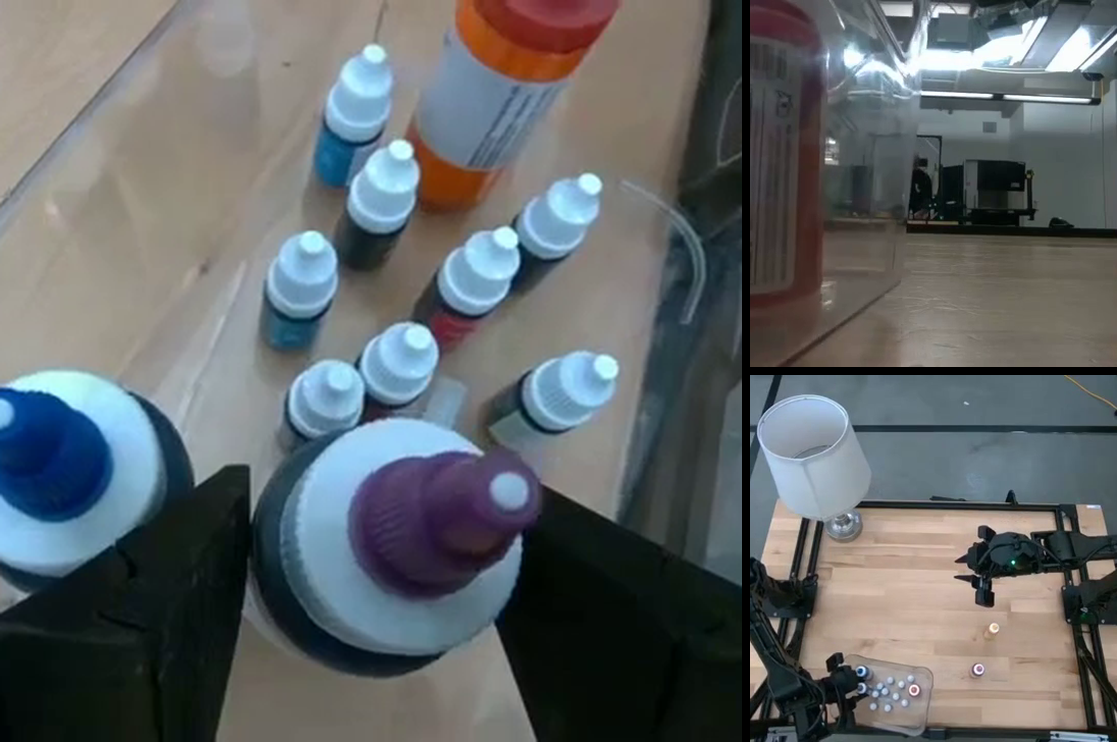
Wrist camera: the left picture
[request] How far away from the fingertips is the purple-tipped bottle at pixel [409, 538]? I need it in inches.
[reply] 1.7
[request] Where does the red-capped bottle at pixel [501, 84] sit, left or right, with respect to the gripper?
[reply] right
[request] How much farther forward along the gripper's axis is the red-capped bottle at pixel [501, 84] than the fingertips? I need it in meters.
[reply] 0.090
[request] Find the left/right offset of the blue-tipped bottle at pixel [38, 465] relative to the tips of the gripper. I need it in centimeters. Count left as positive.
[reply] 3.8
